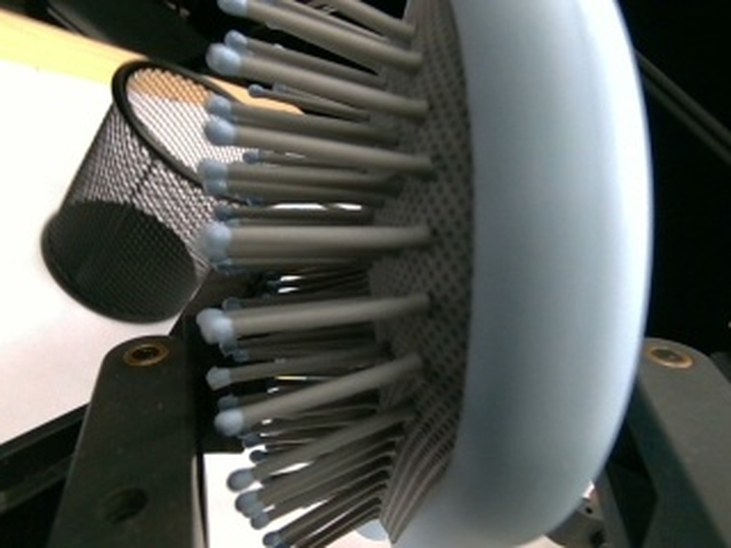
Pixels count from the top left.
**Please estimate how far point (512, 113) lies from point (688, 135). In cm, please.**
116.7

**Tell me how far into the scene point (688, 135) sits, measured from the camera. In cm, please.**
100.2

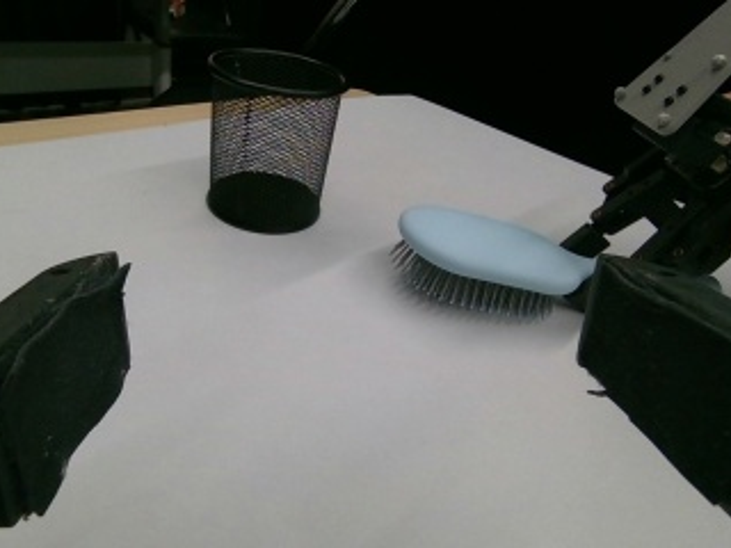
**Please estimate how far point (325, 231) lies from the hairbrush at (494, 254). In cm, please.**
11.9

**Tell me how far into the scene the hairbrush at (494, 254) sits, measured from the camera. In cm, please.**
30.0

